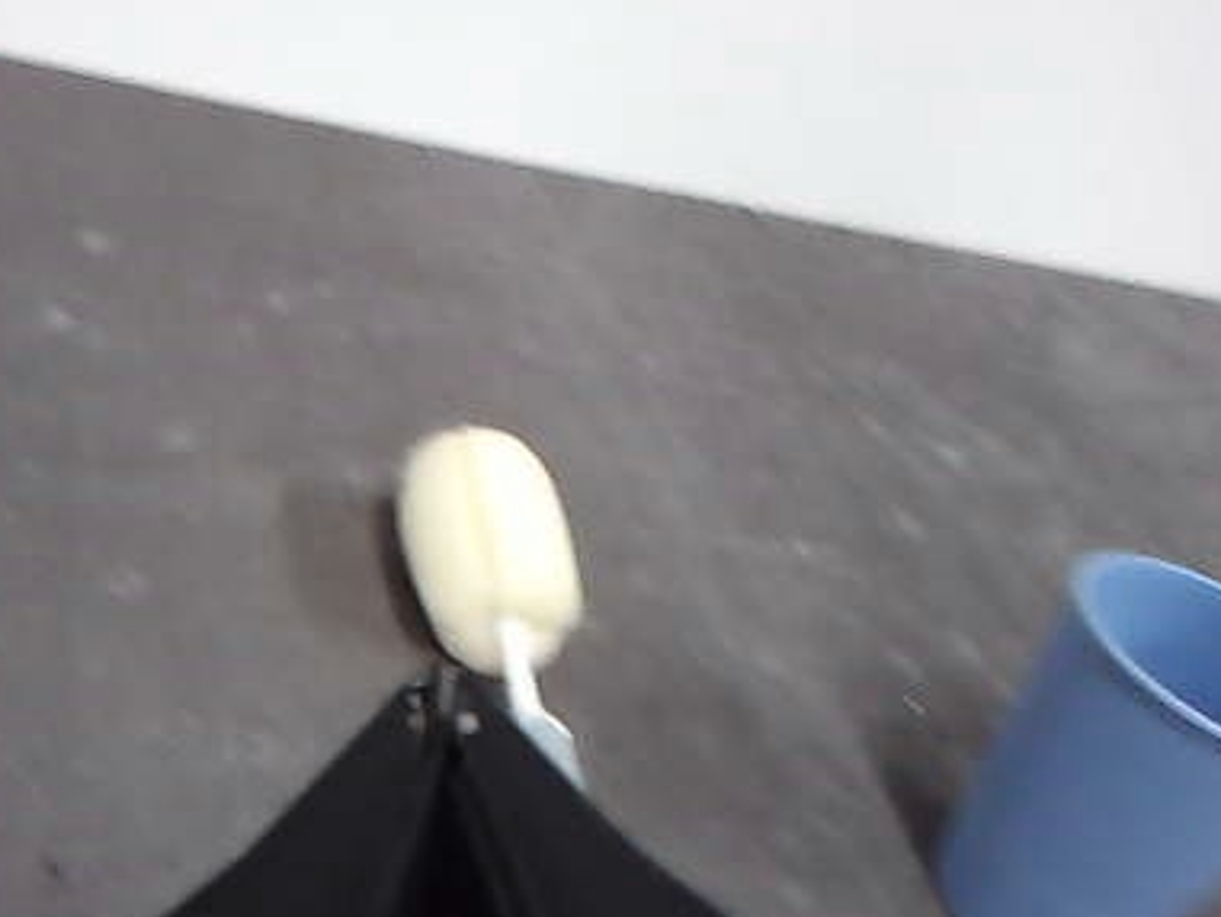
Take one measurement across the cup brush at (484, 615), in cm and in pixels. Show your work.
Real size ~ 4.9 cm
Edges: (429, 629), (581, 591)
Apparent size = sqrt((581 - 429)**2 + (629 - 591)**2) = 157 px
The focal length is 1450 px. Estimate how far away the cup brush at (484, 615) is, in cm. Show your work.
Depth = focal length * real size / apparent size = 1450 * 4.9 / 157 = 45.3 cm
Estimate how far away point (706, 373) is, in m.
0.69
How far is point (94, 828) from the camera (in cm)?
36.2
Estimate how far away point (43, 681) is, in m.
0.40
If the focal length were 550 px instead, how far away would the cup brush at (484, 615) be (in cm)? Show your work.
Depth = focal length * real size / apparent size = 550 * 4.9 / 157 = 17.2 cm
